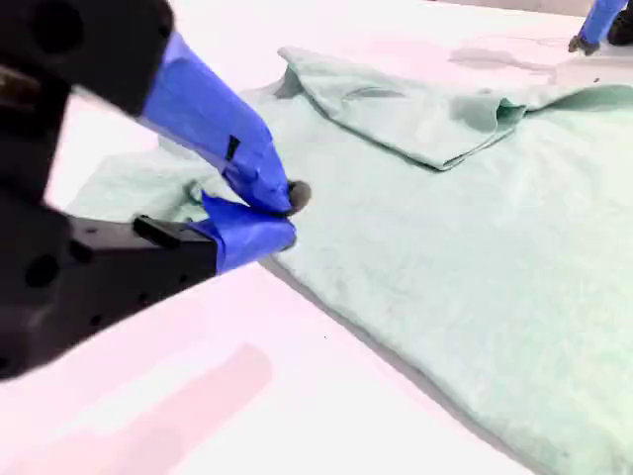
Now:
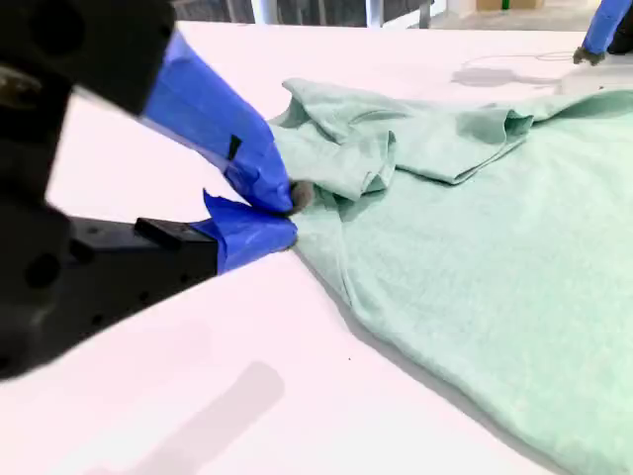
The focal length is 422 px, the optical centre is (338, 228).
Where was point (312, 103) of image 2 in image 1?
[307, 74]
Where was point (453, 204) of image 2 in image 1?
[438, 190]
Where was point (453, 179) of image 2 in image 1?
[441, 165]
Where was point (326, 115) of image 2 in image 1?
[321, 88]
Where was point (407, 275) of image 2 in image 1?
[387, 259]
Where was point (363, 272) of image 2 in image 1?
[344, 254]
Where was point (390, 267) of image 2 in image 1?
[370, 250]
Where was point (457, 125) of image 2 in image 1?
[450, 109]
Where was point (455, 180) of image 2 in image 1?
[443, 166]
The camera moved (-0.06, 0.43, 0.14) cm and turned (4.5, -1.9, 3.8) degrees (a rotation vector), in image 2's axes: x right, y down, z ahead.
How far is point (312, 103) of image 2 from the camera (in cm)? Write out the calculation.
In image 1: (307, 74)
Lens distortion: too large to triangulate
Depth by eye: about 23.2 cm
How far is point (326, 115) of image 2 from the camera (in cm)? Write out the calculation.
In image 1: (321, 88)
Lens distortion: too large to triangulate
Depth by eye: about 22.5 cm
